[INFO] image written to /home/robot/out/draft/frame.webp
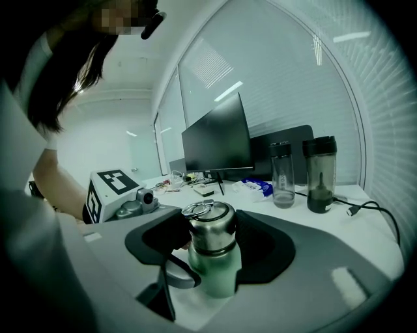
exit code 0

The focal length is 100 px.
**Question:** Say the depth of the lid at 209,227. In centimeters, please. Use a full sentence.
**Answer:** The lid at 209,227 sits 7.6 cm from the camera.

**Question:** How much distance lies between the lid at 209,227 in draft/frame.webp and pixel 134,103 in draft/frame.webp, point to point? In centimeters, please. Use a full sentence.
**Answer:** The estimated distance from pixel 134,103 in draft/frame.webp to the lid at 209,227 in draft/frame.webp is 386.2 cm.

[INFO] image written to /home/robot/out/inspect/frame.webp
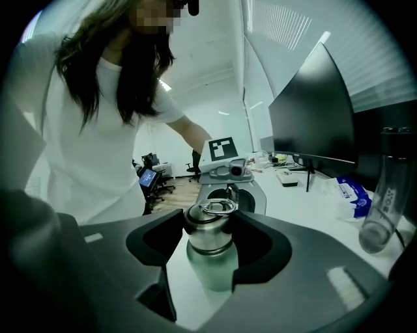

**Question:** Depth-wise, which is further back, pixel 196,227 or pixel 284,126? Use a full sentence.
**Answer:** Seen from the camera, of pixel 196,227 and pixel 284,126 the further one is pixel 284,126.

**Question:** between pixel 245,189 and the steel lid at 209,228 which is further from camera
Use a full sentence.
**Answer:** Given pixel 245,189 and the steel lid at 209,228, the farther one from the lens is pixel 245,189.

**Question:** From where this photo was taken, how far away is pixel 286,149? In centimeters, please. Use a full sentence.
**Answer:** Pixel 286,149 sits 48.9 cm from the camera.

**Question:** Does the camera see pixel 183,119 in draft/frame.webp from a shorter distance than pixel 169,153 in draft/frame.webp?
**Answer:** Yes.

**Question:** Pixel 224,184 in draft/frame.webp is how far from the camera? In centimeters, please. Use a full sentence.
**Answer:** Pixel 224,184 in draft/frame.webp sits 60.6 cm from the camera.

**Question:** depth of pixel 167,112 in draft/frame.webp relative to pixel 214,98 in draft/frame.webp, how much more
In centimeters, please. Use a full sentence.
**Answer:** The front-to-back separation from pixel 214,98 in draft/frame.webp back to pixel 167,112 in draft/frame.webp is 86.8 cm.

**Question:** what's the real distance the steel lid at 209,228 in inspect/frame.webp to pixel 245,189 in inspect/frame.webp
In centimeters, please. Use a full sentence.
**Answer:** distance from the steel lid at 209,228 in inspect/frame.webp to pixel 245,189 in inspect/frame.webp is roughly 10.0 cm

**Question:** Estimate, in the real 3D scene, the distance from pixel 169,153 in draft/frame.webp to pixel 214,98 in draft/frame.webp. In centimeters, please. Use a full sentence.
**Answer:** The distance of pixel 169,153 in draft/frame.webp from pixel 214,98 in draft/frame.webp is about 137.1 cm.

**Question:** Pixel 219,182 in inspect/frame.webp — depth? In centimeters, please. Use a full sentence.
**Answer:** Pixel 219,182 in inspect/frame.webp appears at a camera distance of 17.3 cm.

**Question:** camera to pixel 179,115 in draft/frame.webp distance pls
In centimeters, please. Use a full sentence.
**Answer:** The camera is separated from pixel 179,115 in draft/frame.webp by 119.7 cm.

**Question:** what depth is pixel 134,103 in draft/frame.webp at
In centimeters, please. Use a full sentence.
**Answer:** The z-distance from the camera to pixel 134,103 in draft/frame.webp is 243.2 cm.

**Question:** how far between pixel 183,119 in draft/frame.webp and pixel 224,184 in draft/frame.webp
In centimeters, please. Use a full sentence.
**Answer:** From pixel 183,119 in draft/frame.webp to pixel 224,184 in draft/frame.webp it is 92.5 cm.

